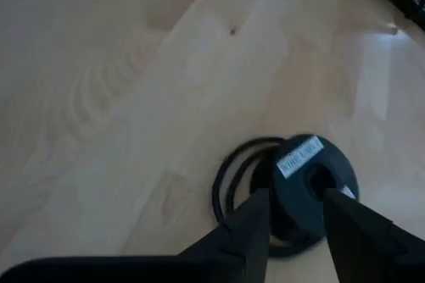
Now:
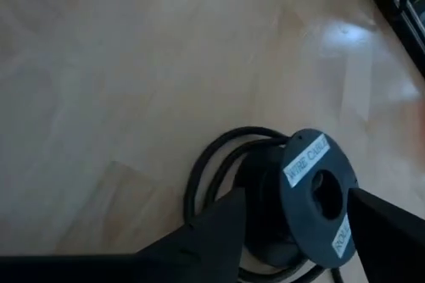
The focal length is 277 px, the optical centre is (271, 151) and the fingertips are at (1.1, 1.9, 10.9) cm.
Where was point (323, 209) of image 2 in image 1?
[317, 194]
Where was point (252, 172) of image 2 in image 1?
[262, 170]
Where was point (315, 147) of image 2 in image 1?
[308, 147]
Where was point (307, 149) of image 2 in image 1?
[299, 149]
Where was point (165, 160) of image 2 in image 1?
[199, 167]
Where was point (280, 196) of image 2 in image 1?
[275, 185]
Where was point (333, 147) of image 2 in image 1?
[328, 146]
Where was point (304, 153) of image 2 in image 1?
[297, 152]
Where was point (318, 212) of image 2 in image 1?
[312, 197]
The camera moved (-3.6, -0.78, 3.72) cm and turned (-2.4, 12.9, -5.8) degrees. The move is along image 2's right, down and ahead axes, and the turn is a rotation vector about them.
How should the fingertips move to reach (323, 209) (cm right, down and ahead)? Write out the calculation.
Same point in image 1: (317, 194)
Lens distortion: small
Without the rotation = (317, 194) rotated by (2.4, -12.9, 5.8) degrees = (250, 183)
Parallax in x = 250 - 323 = -73 px
Pixels from centre = 250 - 271 = -21 px
Depth = (focal length · move right - pixels from centre · move ahead) / parallax = (277 · (-3.6) - (-21) · 3.72) / (-73) = (-997.2 - (-78.12)) / (-73) = -919.08 / (-73) = 12.6 cm
Right of the camera = (x - centre x) · depth / focal length = (323 - 271) · 12.6 / 277 = 2.4 cm
Down from the camera = (y - centre y) · depth / focal length = (209 - 151) · 12.6 / 277 = 2.6 cm
From the fingertips = (right, down, depth) - fingertips = (2.4, 2.6, 12.6) - (1.1, 1.9, 10.9) = (1.3, 0.7, 1.7) cm
Is that point where the fingertips would close? maybe
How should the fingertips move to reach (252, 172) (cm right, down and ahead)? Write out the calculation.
Same point in image 1: (262, 170)
Lens distortion: small
Without the rotation = (262, 170) rotated by (2.4, -12.9, 5.8) degrees = (197, 155)
Parallax in x = 197 - 252 = -55 px
Pixels from centre = 197 - 271 = -74 px
Depth = (focal length · move right - pixels from centre · move ahead) / parallax = (277 · (-3.6) - (-74) · 3.72) / (-55) = (-997.2 - (-275.28)) / (-55) = -721.92 / (-55) = 13.1 cm
Right of the camera = (x - centre x) · depth / focal length = (252 - 271) · 13.1 / 277 = -0.9 cm
Down from the camera = (y - centre y) · depth / focal length = (172 - 151) · 13.1 / 277 = 1.0 cm
From the fingertips = (right, down, depth) - fingertips = (-0.9, 1.0, 13.1) - (1.1, 1.9, 10.9) = (-2.0, -0.9, 2.2) cm
Is that point where the fingertips would close? no
